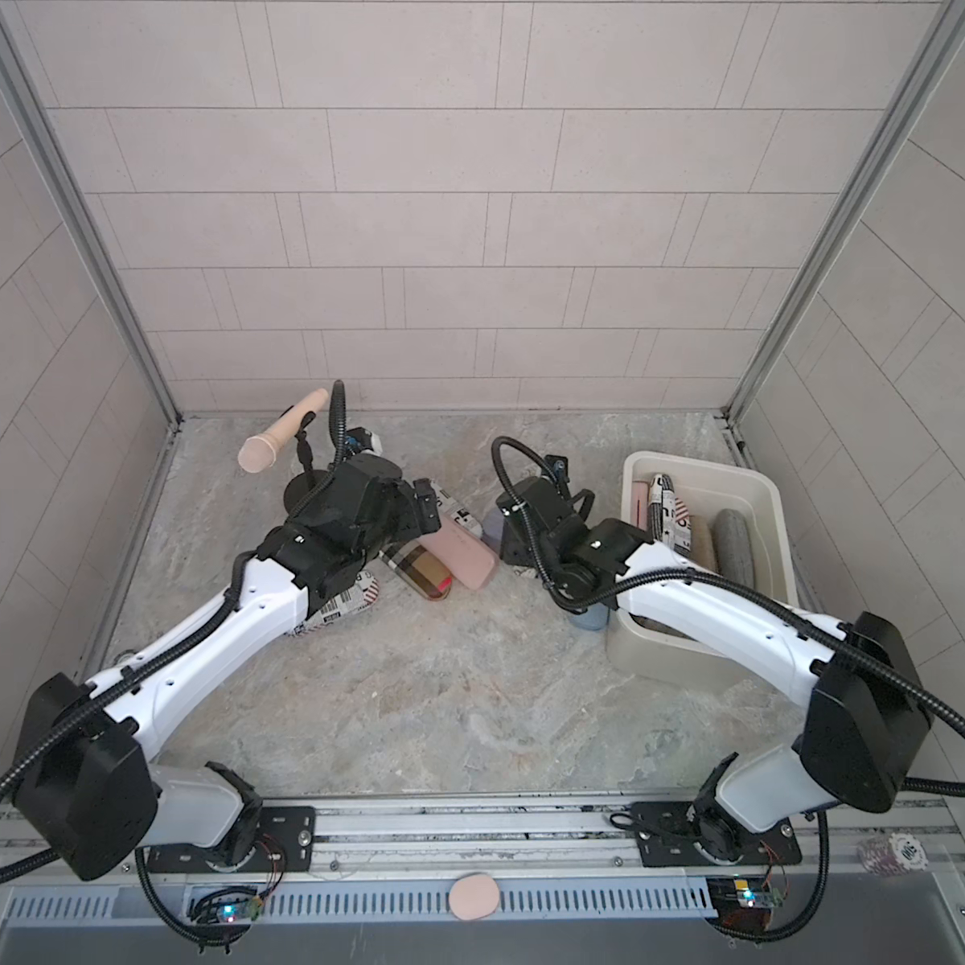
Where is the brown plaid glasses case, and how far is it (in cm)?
(410, 558), 96.4 cm
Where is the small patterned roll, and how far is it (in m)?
(897, 854), 0.674 m
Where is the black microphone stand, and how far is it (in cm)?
(305, 452), 98.6 cm
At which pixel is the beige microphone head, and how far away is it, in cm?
(258, 452), 82.4 cm
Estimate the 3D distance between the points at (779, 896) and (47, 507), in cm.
107.7
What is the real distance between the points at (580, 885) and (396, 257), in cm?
93.2
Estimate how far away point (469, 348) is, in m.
1.147
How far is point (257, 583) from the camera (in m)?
0.524
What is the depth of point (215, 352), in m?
1.143
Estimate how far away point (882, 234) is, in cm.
87.5
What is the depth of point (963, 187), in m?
0.729
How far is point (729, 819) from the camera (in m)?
0.635
